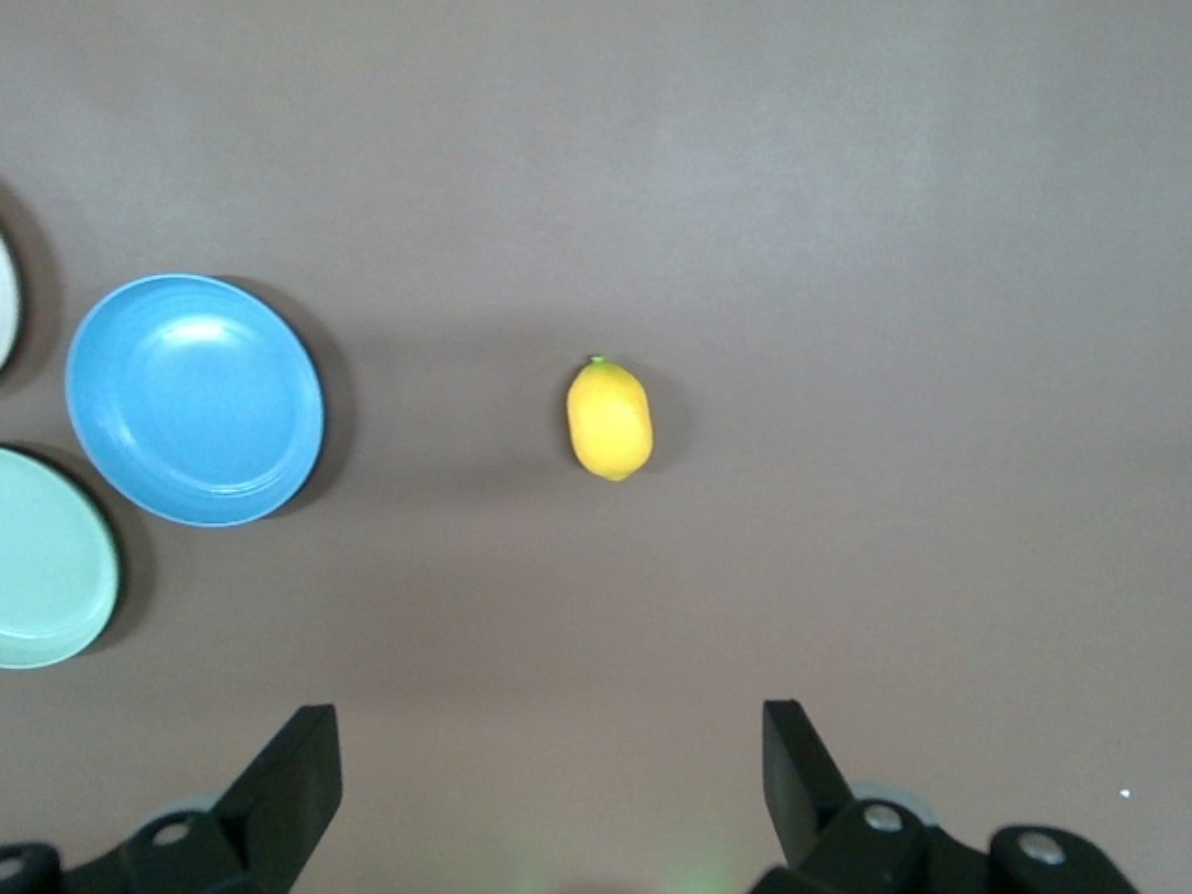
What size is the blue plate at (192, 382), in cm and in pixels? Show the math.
True size: about 20.3 cm
Edge pixels: (67, 400), (321, 400)
Size in pixels = 321 - 67 = 254 px
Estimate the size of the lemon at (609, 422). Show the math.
True size: about 9.4 cm
Edge pixels: (600, 355), (617, 479)
Size in pixels = sqrt((617 - 600)^2 + (479 - 355)^2) = 125 px
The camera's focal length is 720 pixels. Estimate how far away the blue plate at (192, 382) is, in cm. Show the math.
Distance = focal length * true size / size in pixels = 720 * 20.3 / 254 = 57.5 cm
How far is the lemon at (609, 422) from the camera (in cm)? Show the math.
Distance = focal length * true size / size in pixels = 720 * 9.4 / 125 = 54.1 cm
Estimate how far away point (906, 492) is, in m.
0.583
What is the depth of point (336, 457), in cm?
59.5
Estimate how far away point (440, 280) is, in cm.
55.5
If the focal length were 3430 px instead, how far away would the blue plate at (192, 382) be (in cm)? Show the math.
Distance = focal length * true size / size in pixels = 3430 * 20.3 / 254 = 274.1 cm
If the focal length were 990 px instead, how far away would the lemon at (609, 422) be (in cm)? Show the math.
Distance = focal length * true size / size in pixels = 990 * 9.4 / 125 = 74.4 cm
